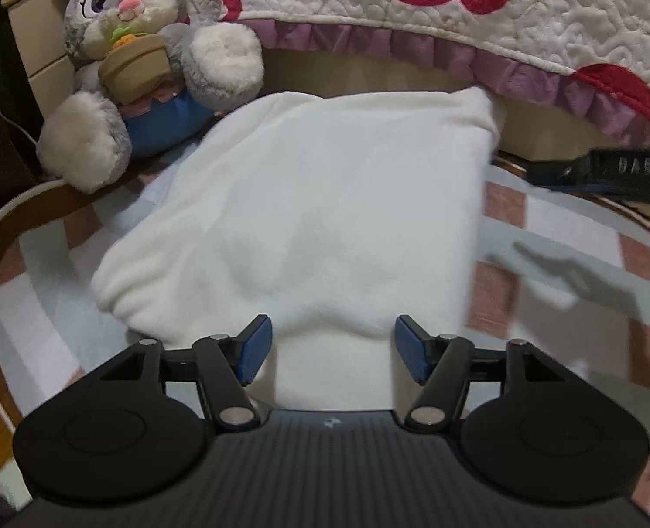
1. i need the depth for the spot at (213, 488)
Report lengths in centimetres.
4.4cm
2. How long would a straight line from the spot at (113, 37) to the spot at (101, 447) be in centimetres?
40.7cm
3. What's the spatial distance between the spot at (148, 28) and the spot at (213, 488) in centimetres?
46.9cm
